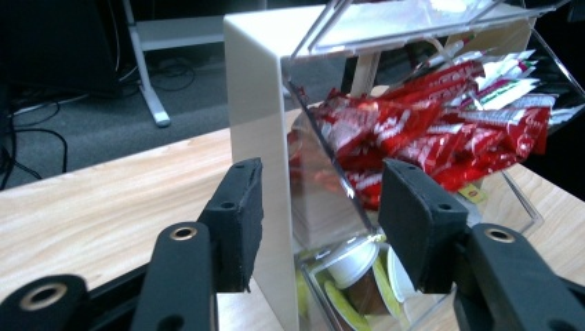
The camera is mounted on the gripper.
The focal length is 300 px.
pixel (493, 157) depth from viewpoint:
15.9 centimeters
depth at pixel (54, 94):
162.5 centimeters
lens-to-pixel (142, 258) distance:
32.4 centimeters
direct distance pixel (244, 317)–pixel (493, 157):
25.3 centimeters
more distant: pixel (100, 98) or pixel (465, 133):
Pixel (100, 98)
